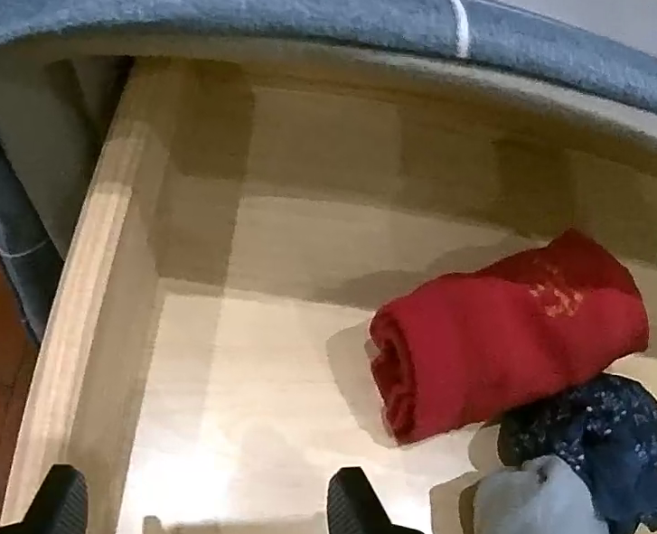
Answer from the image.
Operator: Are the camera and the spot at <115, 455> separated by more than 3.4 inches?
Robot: yes
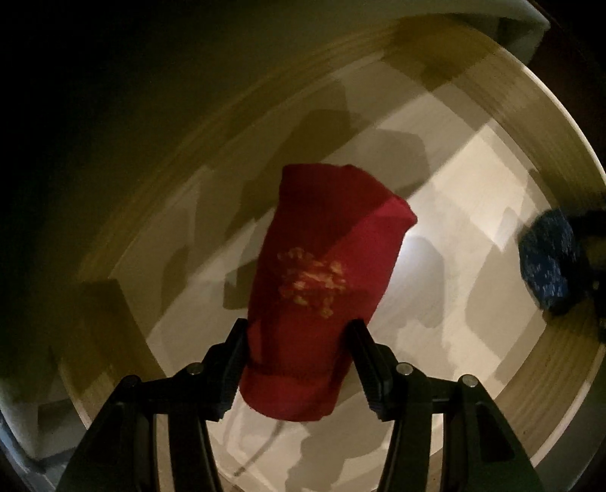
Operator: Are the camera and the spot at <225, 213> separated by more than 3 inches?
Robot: yes
